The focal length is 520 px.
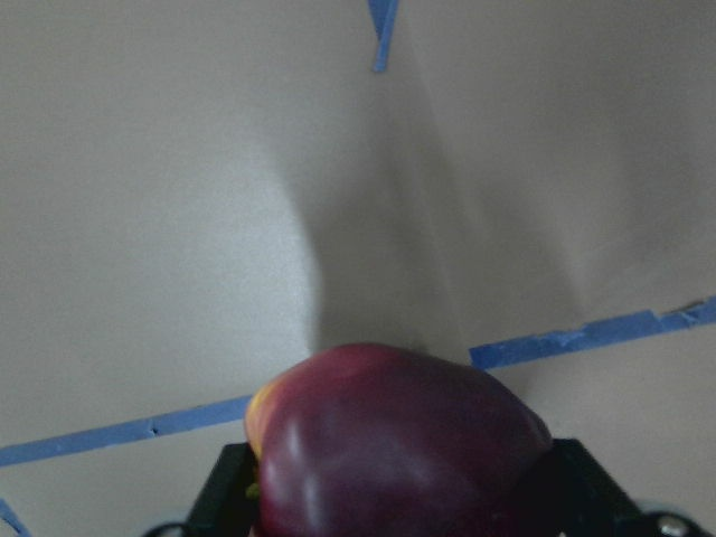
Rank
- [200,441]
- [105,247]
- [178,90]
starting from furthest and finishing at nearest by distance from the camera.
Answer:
[200,441] > [105,247] > [178,90]

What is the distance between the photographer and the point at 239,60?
14.8cm

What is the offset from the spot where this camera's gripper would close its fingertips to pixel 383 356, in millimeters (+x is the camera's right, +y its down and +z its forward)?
(-5, -30, 2)

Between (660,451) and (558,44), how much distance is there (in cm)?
14.5

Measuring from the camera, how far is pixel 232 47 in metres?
0.147

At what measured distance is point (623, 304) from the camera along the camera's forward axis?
16.4 cm

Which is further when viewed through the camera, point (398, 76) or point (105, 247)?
point (105, 247)

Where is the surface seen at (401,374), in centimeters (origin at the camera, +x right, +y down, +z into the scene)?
(1.2, 3.1, 15.4)

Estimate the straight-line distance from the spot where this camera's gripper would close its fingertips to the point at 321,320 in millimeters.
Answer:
51

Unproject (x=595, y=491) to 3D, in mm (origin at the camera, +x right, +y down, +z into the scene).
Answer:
(53, 51, 118)

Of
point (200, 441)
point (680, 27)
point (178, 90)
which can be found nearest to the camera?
point (680, 27)

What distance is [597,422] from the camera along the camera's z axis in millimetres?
183

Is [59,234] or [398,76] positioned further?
[59,234]

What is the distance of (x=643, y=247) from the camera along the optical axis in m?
0.156

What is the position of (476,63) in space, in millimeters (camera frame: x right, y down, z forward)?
(31, -56, 141)

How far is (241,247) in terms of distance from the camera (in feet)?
0.565

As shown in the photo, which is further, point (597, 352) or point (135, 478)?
point (135, 478)

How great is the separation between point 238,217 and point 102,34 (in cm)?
6.5

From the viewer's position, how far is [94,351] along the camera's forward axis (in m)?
0.198

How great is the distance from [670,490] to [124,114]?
230 mm

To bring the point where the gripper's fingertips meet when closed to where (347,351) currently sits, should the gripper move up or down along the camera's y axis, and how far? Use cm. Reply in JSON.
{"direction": "up", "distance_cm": 3.1}

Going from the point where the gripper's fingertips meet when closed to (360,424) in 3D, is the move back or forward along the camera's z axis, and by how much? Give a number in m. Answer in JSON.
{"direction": "back", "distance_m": 0.019}

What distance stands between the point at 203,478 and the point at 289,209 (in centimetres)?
12.8

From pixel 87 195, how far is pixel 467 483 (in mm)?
147

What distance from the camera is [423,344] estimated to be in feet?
0.586

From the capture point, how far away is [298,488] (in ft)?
0.445

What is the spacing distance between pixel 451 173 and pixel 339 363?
0.066 metres
